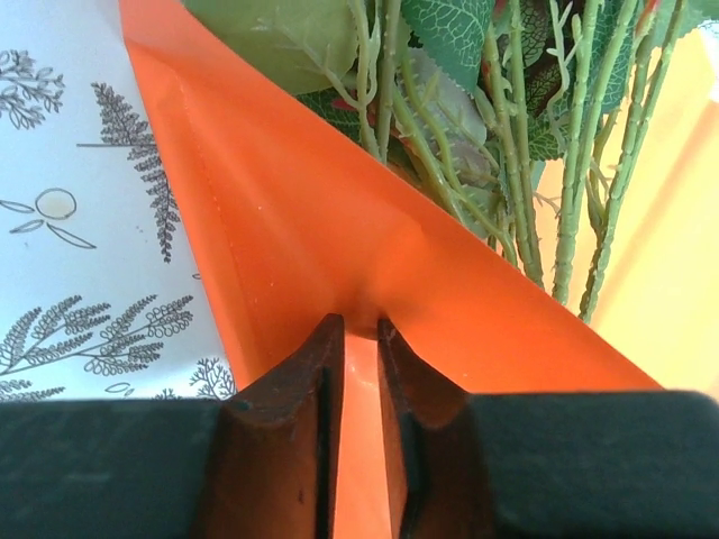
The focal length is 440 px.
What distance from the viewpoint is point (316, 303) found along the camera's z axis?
14.7 cm

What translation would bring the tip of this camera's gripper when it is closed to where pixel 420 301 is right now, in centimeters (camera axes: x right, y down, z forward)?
(2.1, -0.8, 0.2)

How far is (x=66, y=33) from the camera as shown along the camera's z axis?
0.107 metres

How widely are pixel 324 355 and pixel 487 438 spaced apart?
0.242ft

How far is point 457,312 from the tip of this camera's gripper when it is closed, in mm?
35

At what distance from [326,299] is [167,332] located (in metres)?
0.050

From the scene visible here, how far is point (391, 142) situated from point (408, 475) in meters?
0.120

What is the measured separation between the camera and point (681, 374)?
1.091 feet

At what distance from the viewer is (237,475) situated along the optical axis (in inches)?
1.72

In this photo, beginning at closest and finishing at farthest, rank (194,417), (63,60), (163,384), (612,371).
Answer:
(194,417), (63,60), (163,384), (612,371)

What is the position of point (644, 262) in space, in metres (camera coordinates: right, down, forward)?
(0.182, -0.005, 0.274)

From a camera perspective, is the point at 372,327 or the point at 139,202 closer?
the point at 139,202

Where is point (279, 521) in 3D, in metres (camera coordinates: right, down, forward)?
(-0.011, 0.035, 0.061)

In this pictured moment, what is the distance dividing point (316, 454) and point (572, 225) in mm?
145

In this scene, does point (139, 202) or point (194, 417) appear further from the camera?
point (139, 202)

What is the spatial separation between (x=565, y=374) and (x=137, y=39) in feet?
0.549

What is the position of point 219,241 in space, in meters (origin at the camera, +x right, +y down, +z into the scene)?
(-0.041, -0.009, 0.133)

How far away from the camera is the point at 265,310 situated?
0.143m

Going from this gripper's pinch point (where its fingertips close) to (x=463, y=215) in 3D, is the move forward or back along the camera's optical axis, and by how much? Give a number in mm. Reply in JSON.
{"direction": "forward", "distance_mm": 22}

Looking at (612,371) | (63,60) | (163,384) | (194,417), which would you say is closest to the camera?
(194,417)

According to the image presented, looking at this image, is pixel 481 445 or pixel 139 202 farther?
pixel 139 202

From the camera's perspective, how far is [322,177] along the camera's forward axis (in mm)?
135

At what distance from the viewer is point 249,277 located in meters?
0.139

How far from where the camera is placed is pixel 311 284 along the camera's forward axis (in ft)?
0.475

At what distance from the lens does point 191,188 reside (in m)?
0.126

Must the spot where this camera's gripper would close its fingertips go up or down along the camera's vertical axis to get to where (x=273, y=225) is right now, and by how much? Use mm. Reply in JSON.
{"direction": "up", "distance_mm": 33}
